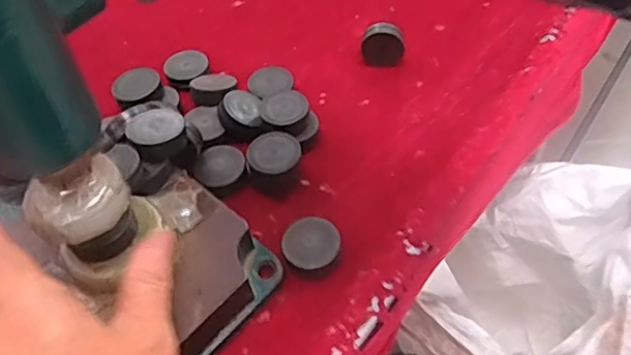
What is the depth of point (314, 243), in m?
0.33
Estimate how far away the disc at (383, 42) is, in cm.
44.3
